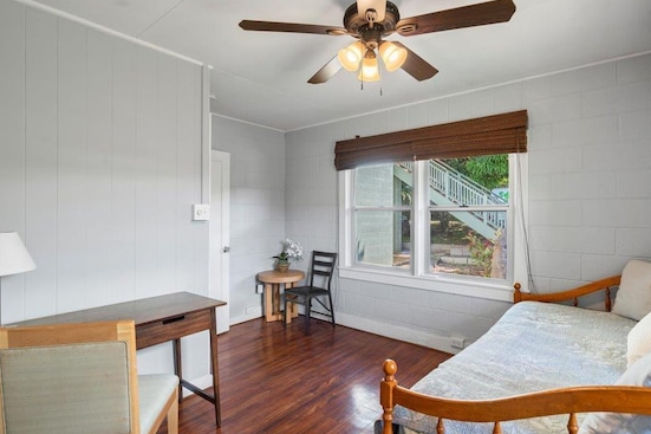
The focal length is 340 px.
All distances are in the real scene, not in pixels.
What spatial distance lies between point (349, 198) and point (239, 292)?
175 cm

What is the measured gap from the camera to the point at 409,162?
3520mm

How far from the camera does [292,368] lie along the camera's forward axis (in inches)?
113

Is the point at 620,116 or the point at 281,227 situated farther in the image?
the point at 281,227

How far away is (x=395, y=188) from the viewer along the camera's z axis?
3.70 m

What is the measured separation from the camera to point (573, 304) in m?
2.51

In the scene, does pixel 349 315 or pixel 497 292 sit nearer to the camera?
pixel 497 292

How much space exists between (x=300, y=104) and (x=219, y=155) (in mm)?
1123

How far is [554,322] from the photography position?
6.90ft

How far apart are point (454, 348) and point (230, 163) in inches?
122

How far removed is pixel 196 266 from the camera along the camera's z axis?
2571mm

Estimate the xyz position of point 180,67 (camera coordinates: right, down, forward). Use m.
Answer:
(-1.05, -1.08, 2.46)

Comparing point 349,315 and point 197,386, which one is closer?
point 197,386

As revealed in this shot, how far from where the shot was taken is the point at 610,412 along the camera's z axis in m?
0.90

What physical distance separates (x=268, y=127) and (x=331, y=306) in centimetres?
240

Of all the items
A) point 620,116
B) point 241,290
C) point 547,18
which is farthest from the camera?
point 241,290

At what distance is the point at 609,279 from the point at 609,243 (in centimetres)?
27

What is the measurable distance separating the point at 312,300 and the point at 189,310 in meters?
2.41

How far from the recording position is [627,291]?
2117 mm

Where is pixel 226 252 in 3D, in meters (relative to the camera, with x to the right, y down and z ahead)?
(-1.15, 0.41, 3.91)

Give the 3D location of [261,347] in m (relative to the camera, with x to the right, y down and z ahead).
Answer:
(-0.63, 1.30, 3.35)

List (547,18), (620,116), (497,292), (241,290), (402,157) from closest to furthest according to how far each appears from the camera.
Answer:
(547,18), (620,116), (497,292), (402,157), (241,290)

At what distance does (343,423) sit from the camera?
6.94 ft
